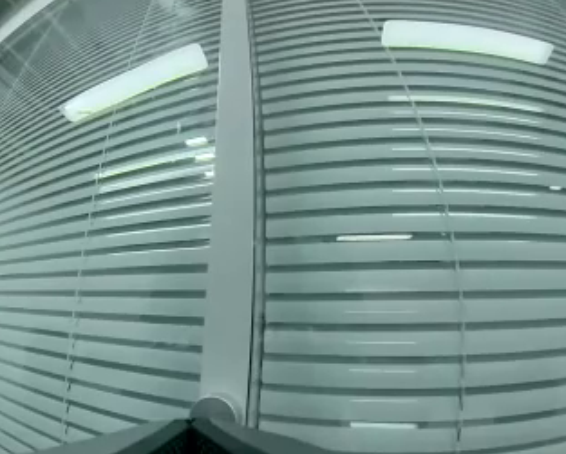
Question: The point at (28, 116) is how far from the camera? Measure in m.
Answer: The camera is 0.353 meters from the point at (28, 116).

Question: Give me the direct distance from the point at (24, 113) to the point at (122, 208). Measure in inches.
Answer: Around 15.1 inches.

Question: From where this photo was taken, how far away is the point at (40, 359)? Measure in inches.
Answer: Somewhere near 7.4 inches.

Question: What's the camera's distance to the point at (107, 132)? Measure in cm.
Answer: 29.3 centimeters or so.

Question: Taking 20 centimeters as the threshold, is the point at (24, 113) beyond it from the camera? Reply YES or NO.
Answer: YES

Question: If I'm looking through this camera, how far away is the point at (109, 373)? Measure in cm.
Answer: 18.0 centimeters.

